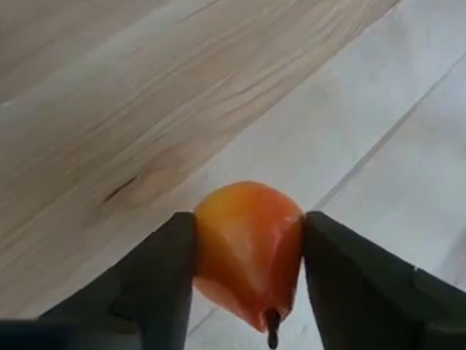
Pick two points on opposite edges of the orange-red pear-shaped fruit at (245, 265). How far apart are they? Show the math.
Real size ≈ 3.2 cm
Edges: (243, 320), (250, 181)
Size in pixels = √((250 − 243)² + (320 − 181)²) = 139 px
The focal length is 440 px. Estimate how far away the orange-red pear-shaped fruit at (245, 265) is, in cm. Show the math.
Distance from the camera = focal length × real size / size in pixels = 440 × 3.2 / 139 = 10.1 cm
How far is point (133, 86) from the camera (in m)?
0.11
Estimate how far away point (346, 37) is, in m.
0.15
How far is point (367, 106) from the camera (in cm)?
16.6
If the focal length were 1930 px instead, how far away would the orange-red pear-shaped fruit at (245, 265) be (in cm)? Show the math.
Distance from the camera = focal length × real size / size in pixels = 1930 × 3.2 / 139 = 44.4 cm
